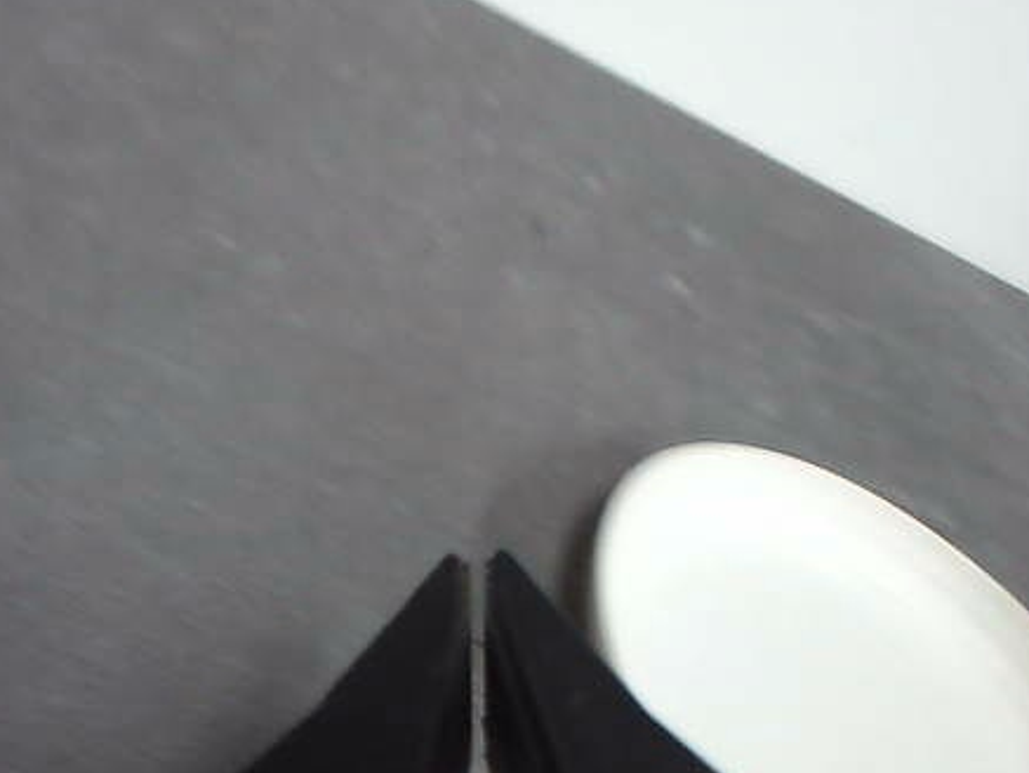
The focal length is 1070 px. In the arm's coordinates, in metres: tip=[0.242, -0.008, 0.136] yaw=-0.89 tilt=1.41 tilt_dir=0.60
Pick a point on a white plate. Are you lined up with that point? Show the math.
White plate: pixel (862, 684)
Going straight down, the gripper lands: below the picture
Gap right in the picture ≈ 0.188 m
Gap up in the picture ≈ 0.143 m
Picture right, in the arm's axes = (cos(yaw), sin(yaw)) = (cos(-0.89), sin(-0.89)) = (0.629, -0.777)
Picture up, in the arm's axes = (-sin(yaw), cos(yaw)) = (0.777, 0.629)
Move = gap right × picture right + gap up × picture up = 0.188 × (0.629, -0.777) + 0.143 × (0.777, 0.629) = (0.229, -0.056) m
New position = tip + move = (0.242, -0.008) + (0.229, -0.056) = (0.471, -0.064) m
Distance to move = √(0.229² + (-0.056)²) = 0.236 m
Lined up (within 0.02 m)? 0.236 ≥ 0.02, so no
